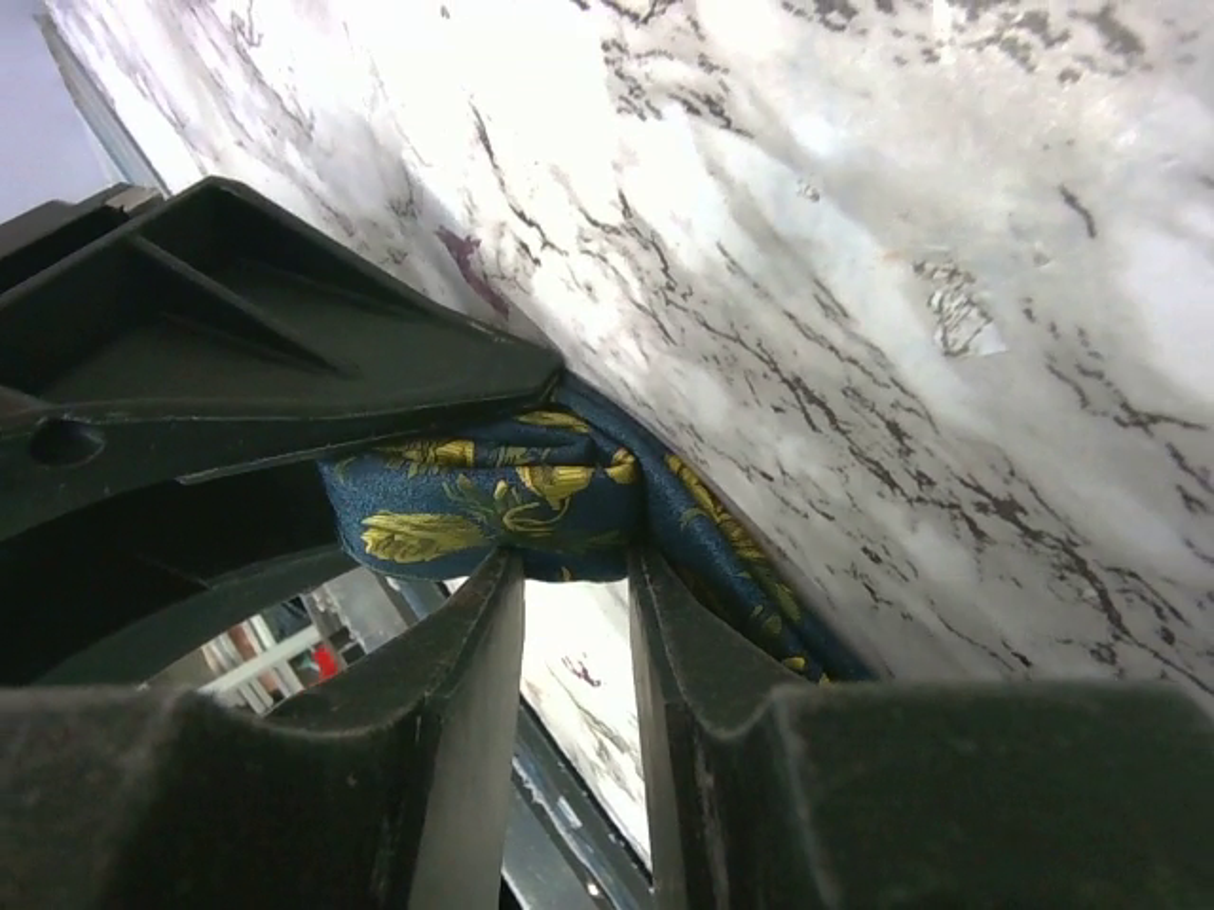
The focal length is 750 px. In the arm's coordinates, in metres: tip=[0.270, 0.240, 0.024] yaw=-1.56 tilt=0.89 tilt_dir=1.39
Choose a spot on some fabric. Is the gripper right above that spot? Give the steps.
Fabric: at (566, 482)
Going straight down, the gripper lands at: (581, 557)
Error right in the picture ≈ 0.001 m
Error up in the picture ≈ 0.024 m
Picture right, in the arm's axes = (cos(yaw), sin(yaw)) = (cos(-1.56), sin(-1.56)) = (0.011, -1.000)
Picture up, in the arm's axes = (-sin(yaw), cos(yaw)) = (1.000, 0.011)
Move = error right · picture right + error up · picture up = 0.001 · (0.011, -1.000) + 0.024 · (1.000, 0.011) = (0.024, -0.001) m
Target = tip + move = (0.270, 0.240) + (0.024, -0.001) = (0.294, 0.239) m
Distance to move = √(0.024² + (-0.001)²) = 0.024 m
Lined up (within 0.02 m)? 0.024 ≥ 0.02, so no
